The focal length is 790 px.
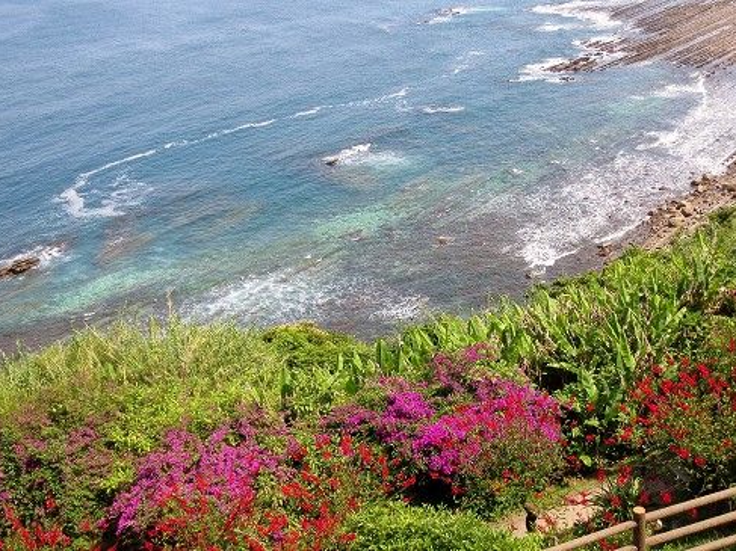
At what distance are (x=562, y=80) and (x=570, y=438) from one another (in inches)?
1945

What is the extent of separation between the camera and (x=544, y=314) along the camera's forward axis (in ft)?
55.5

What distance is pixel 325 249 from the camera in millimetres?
40220

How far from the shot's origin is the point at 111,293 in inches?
1503

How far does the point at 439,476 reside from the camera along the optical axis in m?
13.1

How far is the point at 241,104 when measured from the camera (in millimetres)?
59320

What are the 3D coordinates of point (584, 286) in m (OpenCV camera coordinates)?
(6.29, 0.31, 23.12)

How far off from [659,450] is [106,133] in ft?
167

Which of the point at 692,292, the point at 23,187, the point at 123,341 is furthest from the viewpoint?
the point at 23,187

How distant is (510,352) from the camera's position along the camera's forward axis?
626 inches

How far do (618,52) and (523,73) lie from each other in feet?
31.4

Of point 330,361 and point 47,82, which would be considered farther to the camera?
point 47,82

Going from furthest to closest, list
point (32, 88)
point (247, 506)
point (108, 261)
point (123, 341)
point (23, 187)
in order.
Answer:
point (32, 88), point (23, 187), point (108, 261), point (123, 341), point (247, 506)

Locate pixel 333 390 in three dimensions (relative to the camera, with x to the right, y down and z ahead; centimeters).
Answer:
(-70, 229, 1574)

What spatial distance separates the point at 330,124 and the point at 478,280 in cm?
2282

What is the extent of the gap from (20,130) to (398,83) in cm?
2836

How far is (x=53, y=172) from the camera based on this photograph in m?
50.1

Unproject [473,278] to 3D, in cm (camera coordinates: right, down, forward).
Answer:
(484, 14, 3627)

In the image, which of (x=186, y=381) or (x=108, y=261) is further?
(x=108, y=261)

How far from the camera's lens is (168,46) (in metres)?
78.1

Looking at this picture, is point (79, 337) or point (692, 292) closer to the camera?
point (692, 292)

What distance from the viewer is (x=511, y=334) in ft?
53.9

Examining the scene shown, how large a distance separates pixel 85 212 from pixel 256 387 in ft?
108
